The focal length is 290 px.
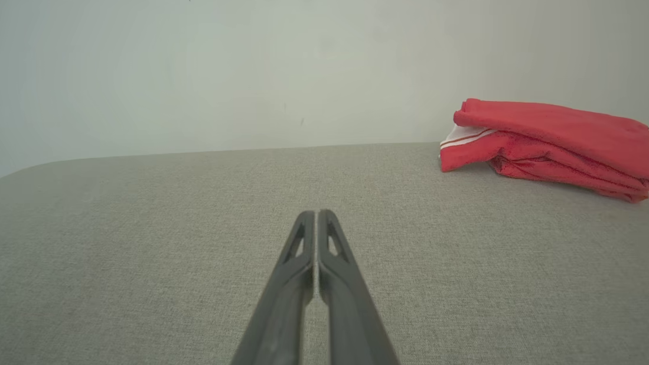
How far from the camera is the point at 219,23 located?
0.580 meters

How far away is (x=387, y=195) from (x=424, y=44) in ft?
1.275

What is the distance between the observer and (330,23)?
564 mm

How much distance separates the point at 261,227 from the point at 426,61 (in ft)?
1.577

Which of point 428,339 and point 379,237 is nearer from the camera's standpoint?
point 428,339

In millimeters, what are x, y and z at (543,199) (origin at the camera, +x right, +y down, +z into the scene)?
(225, 17, 291)

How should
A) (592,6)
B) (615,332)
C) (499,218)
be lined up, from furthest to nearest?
1. (592,6)
2. (499,218)
3. (615,332)

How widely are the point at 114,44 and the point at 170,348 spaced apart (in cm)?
67.3

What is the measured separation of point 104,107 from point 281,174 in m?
0.562

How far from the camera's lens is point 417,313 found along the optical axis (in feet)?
0.615

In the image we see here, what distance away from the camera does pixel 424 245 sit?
242 mm

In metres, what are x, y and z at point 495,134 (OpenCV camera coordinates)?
(0.198, -0.056, 0.339)

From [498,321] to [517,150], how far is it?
21.6 centimetres

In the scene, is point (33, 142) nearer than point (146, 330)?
No

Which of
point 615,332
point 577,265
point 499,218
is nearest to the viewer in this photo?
point 615,332

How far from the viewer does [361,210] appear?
29.0 cm

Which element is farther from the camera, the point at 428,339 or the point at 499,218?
the point at 499,218

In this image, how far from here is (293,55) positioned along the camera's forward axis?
593mm

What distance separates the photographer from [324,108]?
63.3 centimetres

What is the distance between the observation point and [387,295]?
0.201 m

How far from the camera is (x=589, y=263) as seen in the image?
0.704ft

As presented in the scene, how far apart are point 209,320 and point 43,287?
0.158 metres

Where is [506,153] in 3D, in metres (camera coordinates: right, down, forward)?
(0.206, -0.033, 0.329)
